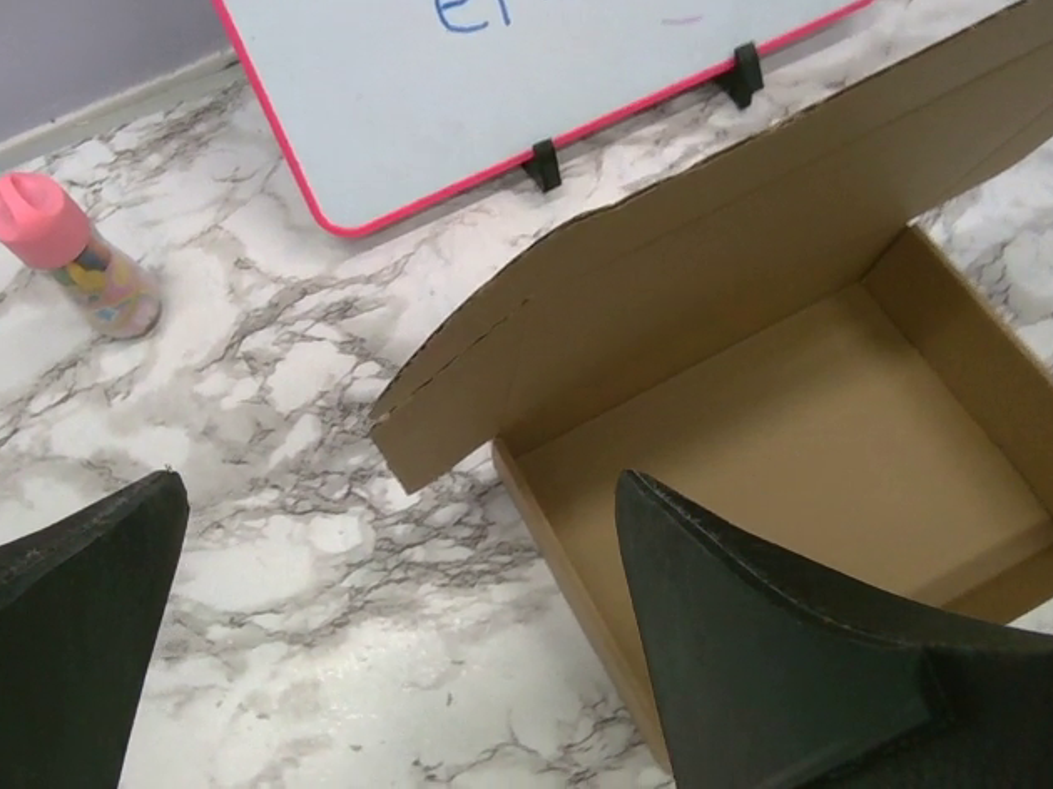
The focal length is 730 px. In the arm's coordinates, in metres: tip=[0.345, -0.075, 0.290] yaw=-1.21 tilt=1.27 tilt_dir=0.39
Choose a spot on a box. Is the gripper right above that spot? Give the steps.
Box: pixel (851, 388)
Where the gripper would land: (466, 619)
Error right in the image ≈ 0.231 m
Error up in the image ≈ 0.125 m
Image right, in the arm's axes = (cos(yaw), sin(yaw)) = (cos(-1.21), sin(-1.21)) = (0.353, -0.936)
Image up, in the arm's axes = (-sin(yaw), cos(yaw)) = (0.936, 0.353)
Move = error right * image right + error up * image up = 0.231 * (0.353, -0.936) + 0.125 * (0.936, 0.353) = (0.199, -0.172) m
Goal = tip + move = (0.345, -0.075) + (0.199, -0.172) = (0.544, -0.247) m
Distance to move = sqrt(0.199^2 + (-0.172)^2) = 0.263 m
Lined up (within 0.02 m)? 0.263 >= 0.02, so no
